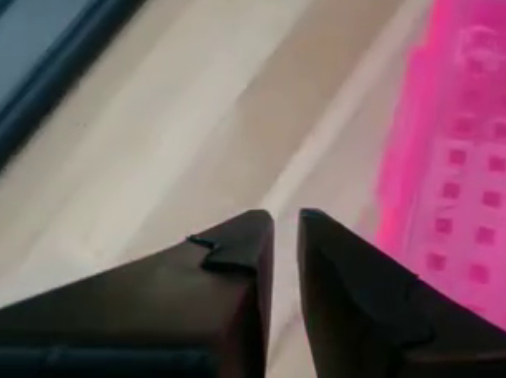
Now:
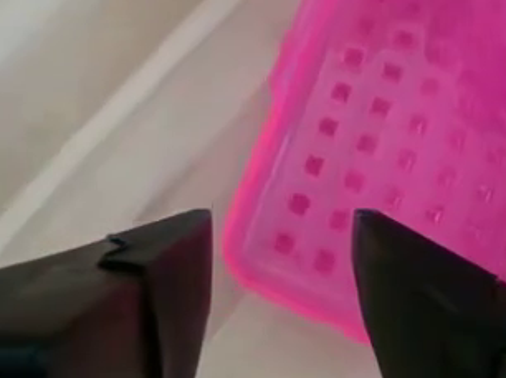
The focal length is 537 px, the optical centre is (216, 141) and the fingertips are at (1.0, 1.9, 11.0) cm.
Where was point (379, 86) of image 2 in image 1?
[487, 179]
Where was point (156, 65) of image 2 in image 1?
[279, 191]
